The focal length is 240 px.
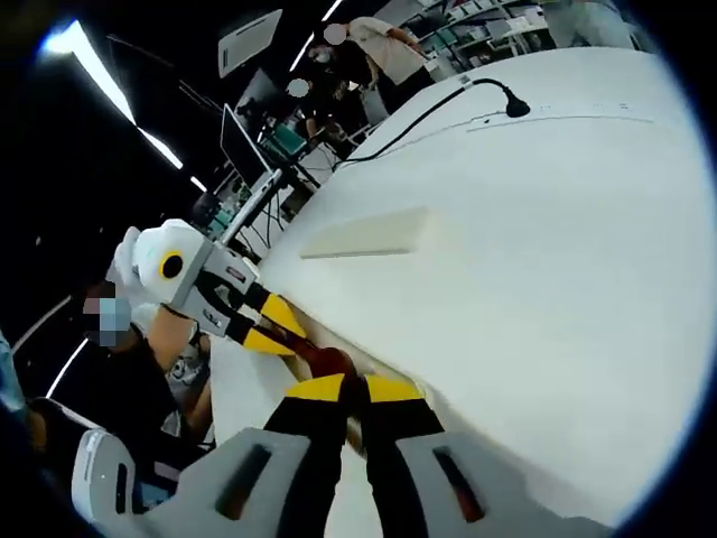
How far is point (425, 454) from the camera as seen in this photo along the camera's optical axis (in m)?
0.05

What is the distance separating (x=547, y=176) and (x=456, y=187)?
4.22 inches

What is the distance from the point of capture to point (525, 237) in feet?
0.47

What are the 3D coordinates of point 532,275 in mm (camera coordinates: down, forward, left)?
(4, 123, -116)

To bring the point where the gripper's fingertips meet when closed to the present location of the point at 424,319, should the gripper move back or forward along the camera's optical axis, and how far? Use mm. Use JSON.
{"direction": "forward", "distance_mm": 40}

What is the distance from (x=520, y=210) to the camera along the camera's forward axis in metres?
0.16

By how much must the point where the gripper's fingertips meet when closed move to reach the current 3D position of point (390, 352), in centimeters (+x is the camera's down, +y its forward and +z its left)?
(0.8, 4.2, -1.5)

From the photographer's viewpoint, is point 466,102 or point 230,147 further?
point 230,147

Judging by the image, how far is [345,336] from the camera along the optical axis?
214mm

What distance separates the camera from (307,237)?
1.562 ft

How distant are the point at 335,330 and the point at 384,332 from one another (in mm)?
62

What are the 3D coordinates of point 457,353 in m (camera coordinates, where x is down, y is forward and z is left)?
(0.054, 0.132, -0.064)

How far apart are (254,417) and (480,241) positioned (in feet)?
1.00

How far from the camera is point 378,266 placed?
249 millimetres

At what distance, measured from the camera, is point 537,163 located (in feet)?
0.55

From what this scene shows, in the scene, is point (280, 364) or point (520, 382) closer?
point (520, 382)

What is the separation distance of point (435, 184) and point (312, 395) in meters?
0.27

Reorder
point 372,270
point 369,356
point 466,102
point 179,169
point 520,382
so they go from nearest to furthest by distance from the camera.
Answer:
point 520,382, point 369,356, point 372,270, point 466,102, point 179,169

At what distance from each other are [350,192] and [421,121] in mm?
274

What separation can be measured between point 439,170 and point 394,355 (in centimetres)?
24.4

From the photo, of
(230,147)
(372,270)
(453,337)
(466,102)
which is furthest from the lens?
(230,147)

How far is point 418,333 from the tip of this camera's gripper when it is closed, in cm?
5.0

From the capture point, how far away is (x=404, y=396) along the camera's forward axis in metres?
0.08

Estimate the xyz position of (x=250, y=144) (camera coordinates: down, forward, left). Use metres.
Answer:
(-0.257, 0.403, 0.218)

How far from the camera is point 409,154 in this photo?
39.2cm

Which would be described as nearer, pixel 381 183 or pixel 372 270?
pixel 372 270

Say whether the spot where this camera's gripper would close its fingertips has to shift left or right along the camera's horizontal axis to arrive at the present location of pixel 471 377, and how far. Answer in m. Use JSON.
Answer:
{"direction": "right", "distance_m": 0.057}
